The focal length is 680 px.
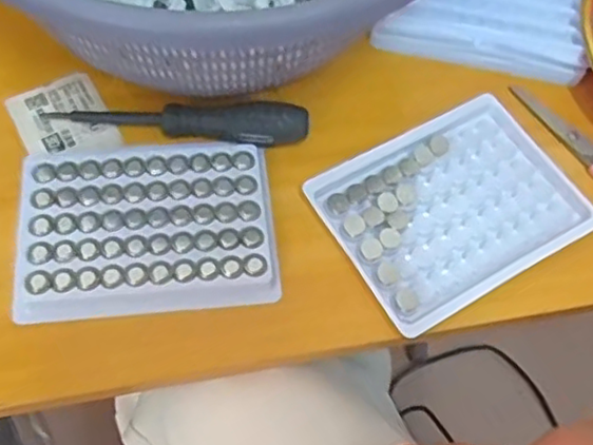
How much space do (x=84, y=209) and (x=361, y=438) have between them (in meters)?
0.178

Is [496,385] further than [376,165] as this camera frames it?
Yes

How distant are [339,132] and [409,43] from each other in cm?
7.1

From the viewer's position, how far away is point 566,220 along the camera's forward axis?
0.374 metres

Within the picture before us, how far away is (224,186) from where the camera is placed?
1.173 feet

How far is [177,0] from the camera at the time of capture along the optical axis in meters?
0.405

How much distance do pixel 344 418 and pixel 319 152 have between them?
0.151m

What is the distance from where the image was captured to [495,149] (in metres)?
0.392

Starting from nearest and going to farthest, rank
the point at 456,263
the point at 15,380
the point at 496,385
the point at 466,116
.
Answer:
the point at 15,380 < the point at 456,263 < the point at 466,116 < the point at 496,385

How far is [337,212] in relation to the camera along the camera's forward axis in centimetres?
35.9

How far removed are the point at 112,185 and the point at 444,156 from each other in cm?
18.1

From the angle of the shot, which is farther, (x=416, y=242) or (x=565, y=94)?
(x=565, y=94)

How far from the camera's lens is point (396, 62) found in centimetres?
42.0

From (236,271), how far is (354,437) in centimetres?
9.8

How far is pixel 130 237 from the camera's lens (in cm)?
33.9

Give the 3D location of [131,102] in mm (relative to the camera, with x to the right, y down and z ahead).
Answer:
(-95, -69, 388)

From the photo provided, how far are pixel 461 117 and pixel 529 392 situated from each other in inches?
22.05

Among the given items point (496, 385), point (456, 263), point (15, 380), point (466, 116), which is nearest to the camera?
point (15, 380)

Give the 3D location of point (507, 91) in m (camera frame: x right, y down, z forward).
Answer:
(0.127, -0.079, 0.416)

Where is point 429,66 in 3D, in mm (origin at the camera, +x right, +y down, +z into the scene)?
(82, -95, 420)

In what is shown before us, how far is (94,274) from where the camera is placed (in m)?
0.327

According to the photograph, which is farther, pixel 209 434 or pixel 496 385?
pixel 496 385

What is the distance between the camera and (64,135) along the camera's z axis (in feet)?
1.218
